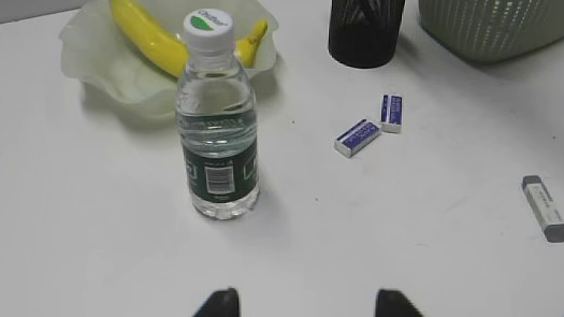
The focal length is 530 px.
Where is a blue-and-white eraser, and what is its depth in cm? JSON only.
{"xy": [391, 116], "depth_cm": 52.2}
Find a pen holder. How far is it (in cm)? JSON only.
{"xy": [366, 11], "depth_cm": 53.8}
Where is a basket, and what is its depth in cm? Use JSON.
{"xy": [495, 3], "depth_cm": 53.0}
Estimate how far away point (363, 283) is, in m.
0.404
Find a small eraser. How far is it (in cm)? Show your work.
Location: (541, 202)
Edges: (528, 176), (560, 241)
Apparent size = sqrt((560 - 528)^2 + (241 - 176)^2) = 72 px
Physical size ≈ 6.6 cm
Depth = focal length * physical size / apparent size = 530 * 6.6 / 72 = 48.6 cm
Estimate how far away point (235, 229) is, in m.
0.435
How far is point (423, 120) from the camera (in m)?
0.533
